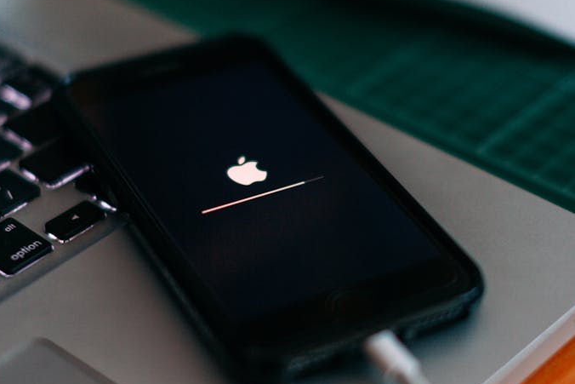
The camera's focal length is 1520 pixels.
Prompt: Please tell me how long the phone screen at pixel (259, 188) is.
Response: I'd guess 10.2 cm.

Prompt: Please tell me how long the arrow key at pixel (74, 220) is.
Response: I'd guess 1.6 cm.

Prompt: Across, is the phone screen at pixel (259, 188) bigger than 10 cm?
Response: no

